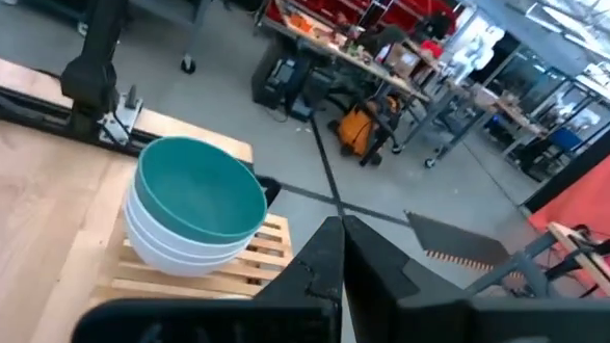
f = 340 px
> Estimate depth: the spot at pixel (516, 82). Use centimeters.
~516.4cm.
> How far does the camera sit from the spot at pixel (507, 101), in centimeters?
~525.7cm.
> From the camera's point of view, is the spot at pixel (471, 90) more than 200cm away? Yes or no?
Yes.
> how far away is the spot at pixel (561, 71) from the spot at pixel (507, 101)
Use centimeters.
~77.4cm.
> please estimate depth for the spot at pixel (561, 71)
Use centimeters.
~484.9cm.
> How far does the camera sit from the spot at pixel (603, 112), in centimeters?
~472.6cm.
